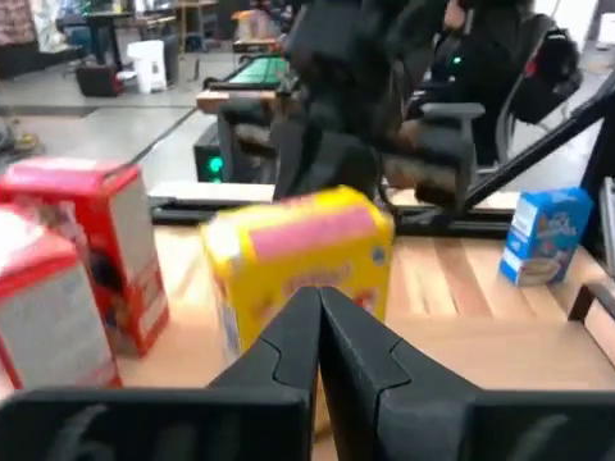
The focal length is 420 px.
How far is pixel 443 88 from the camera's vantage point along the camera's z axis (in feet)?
5.910

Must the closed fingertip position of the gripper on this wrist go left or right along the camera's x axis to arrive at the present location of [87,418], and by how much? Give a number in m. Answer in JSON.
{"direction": "left", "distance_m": 0.022}

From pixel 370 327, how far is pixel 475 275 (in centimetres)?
56.8

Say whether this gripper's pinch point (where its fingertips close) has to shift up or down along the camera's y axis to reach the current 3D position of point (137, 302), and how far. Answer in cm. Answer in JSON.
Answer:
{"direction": "down", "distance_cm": 2.6}

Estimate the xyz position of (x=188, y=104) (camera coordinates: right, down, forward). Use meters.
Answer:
(-1.391, -1.476, 4.794)

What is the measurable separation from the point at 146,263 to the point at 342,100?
0.165 m

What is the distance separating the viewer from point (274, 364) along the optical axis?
0.210 feet

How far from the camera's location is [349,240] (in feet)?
0.476

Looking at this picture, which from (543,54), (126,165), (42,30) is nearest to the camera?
(126,165)

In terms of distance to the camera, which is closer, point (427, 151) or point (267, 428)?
point (267, 428)

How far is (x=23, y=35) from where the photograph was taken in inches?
190.24

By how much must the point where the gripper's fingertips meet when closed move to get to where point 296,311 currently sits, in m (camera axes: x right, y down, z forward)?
(-0.006, -0.003, -0.023)

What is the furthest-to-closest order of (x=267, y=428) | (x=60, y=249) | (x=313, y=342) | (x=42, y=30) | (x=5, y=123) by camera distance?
(x=42, y=30) > (x=5, y=123) > (x=60, y=249) > (x=313, y=342) > (x=267, y=428)

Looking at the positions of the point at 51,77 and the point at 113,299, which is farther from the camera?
the point at 51,77

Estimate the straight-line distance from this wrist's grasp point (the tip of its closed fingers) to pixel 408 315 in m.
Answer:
0.217

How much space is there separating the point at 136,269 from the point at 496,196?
70.0 cm

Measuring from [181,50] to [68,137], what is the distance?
88.64 inches

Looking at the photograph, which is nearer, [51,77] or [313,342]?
[313,342]

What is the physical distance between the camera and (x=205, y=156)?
222.3 centimetres

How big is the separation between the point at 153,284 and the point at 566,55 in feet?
7.067

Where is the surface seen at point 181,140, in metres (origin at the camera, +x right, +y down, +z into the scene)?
(-1.151, -0.821, 3.724)

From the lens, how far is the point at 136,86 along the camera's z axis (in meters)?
5.280

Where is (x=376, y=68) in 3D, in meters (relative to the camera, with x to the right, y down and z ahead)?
(0.041, -0.097, 0.252)

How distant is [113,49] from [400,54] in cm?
596.9

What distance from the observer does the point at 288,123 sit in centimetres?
27.7

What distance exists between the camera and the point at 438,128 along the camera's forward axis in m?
0.247

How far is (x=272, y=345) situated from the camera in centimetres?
7.1
